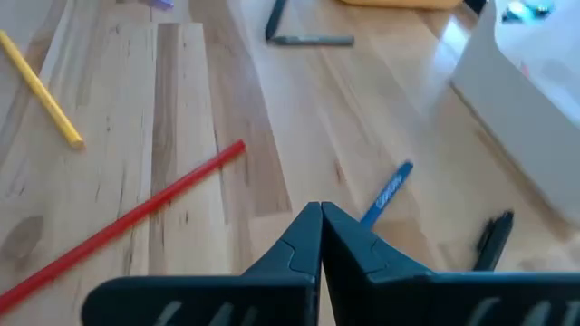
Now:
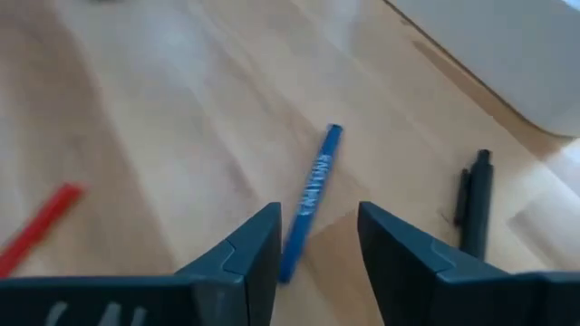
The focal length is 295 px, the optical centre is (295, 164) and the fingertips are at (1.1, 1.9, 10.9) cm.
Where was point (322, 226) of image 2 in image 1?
[386, 220]
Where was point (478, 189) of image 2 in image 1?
[497, 232]
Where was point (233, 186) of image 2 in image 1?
[334, 176]
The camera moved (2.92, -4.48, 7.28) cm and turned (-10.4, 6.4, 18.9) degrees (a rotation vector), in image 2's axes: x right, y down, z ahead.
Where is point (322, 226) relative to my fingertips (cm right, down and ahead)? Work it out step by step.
In image 1: (386, 220)
Lens distortion: small
With the camera's turn undone = (386, 220) rotated by (10.4, -6.4, -18.9) degrees = (355, 140)
Shift in y = 140 − 226 = -86 px
Pixels from centre = 140 − 164 = -24 px
Depth = (focal length × move down − pixels from centre × move ahead) ÷ shift = (295 × (-4.48) − (-24) × 7.28) ÷ (-86) = (-1321.6 − (-174.72)) ÷ (-86) = -1146.88 ÷ (-86) = 13.3 cm
Right of the camera = (x − centre x) × depth ÷ focal length = (322 − 295) × 13.3 ÷ 295 = 1.2 cm
Down from the camera = (y − centre y) × depth ÷ focal length = (226 − 164) × 13.3 ÷ 295 = 2.8 cm
Offset = (right, down, depth) − fingertips = (1.2, 2.8, 13.3) − (1.1, 1.9, 10.9) = (0.1, 0.9, 2.4) cm
If I closed now, would that point be between the fingertips? no
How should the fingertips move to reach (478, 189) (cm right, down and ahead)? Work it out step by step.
In image 1: (497, 232)
Lens distortion: small
With the camera's turn undone = (497, 232) rotated by (10.4, -6.4, -18.9) degrees = (453, 117)
Shift in y = 117 − 189 = -72 px
Pixels from centre = 117 − 164 = -47 px
Depth = (focal length × move down − pixels from centre × move ahead) ÷ shift = (295 × (-4.48) − (-47) × 7.28) ÷ (-72) = (-1321.6 − (-342.16)) ÷ (-72) = -979.44 ÷ (-72) = 13.6 cm
Right of the camera = (x − centre x) × depth ÷ focal length = (478 − 295) × 13.6 ÷ 295 = 8.4 cm
Down from the camera = (y − centre y) × depth ÷ focal length = (189 − 164) × 13.6 ÷ 295 = 1.2 cm
Offset = (right, down, depth) − fingertips = (8.4, 1.2, 13.6) − (1.1, 1.9, 10.9) = (7.3, -0.7, 2.7) cm
If I closed now, would that point be between the fingertips? no
